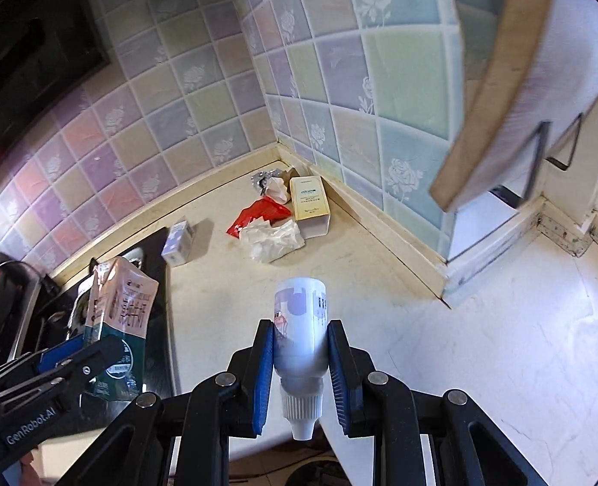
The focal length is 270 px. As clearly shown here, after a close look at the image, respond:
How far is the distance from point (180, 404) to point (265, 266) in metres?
0.283

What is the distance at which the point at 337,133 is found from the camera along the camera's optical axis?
0.332 m

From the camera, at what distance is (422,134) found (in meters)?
0.202

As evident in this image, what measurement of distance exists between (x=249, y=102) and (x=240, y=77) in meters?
0.064

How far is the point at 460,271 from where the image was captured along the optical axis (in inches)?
9.26

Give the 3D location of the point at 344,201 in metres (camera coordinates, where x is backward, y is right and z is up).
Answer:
(-0.386, 0.067, 0.061)

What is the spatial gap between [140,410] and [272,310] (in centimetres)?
24.3

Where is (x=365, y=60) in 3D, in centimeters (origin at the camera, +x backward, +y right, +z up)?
(-20.8, 6.4, 17.9)

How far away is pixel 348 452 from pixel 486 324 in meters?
0.190

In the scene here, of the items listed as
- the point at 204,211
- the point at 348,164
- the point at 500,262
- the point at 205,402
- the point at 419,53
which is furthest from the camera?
the point at 204,211

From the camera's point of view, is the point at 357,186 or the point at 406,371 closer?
the point at 406,371

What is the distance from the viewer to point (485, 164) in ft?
0.374

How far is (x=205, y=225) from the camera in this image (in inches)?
17.81

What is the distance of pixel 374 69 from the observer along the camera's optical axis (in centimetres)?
20.7

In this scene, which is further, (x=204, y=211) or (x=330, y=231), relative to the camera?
(x=204, y=211)

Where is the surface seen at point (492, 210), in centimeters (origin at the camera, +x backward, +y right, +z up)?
(-21.4, 19.5, 3.7)

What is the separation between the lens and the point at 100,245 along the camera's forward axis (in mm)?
518

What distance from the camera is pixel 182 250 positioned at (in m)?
0.390

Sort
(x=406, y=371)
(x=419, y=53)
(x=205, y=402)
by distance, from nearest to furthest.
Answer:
(x=205, y=402), (x=419, y=53), (x=406, y=371)

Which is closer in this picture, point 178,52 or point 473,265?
point 473,265

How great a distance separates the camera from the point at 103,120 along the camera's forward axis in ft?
1.334

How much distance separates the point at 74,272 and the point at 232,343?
0.550 meters

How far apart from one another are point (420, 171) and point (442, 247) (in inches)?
3.12
